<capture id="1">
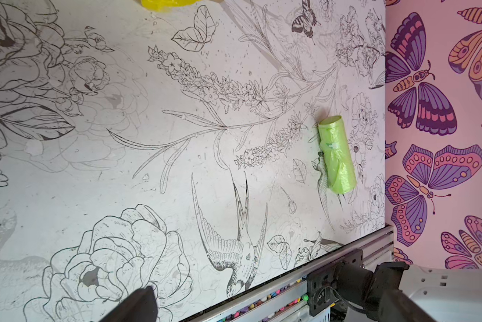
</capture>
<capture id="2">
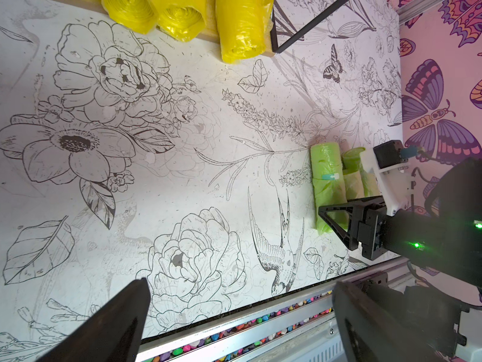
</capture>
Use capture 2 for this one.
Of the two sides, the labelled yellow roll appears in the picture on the left.
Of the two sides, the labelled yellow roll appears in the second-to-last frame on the right.
